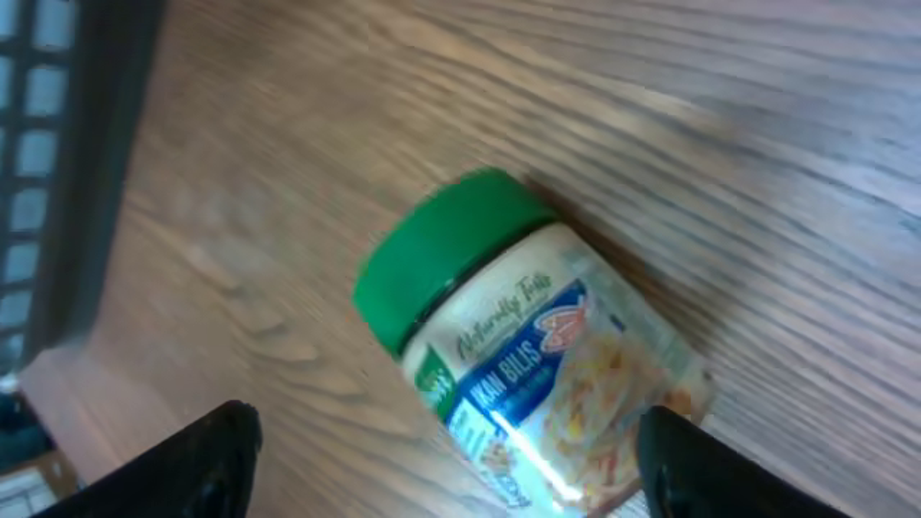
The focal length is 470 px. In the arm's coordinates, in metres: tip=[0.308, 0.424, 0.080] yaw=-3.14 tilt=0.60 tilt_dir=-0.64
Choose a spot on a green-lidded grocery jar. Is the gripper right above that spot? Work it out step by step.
Green-lidded grocery jar: at (533, 359)
Spot straight below the gripper: (496, 396)
Gap right in the image ~ 0.007 m
Gap up in the image ~ 0.008 m
Image right, in the arm's axes = (cos(yaw), sin(yaw)) = (cos(-3.14), sin(-3.14)) = (-1.000, -0.002)
Image up, in the arm's axes = (-sin(yaw), cos(yaw)) = (0.002, -1.000)
Move = gap right * image right + gap up * image up = 0.007 * (-1.000, -0.002) + 0.008 * (0.002, -1.000) = (-0.007, -0.008) m
New position = tip + move = (0.308, 0.424) + (-0.007, -0.008) = (0.301, 0.416) m
Distance to move = sqrt((-0.007)**2 + (-0.008)**2) = 0.011 m
Lined up (within 0.02 m)? 0.011 < 0.02, so yes
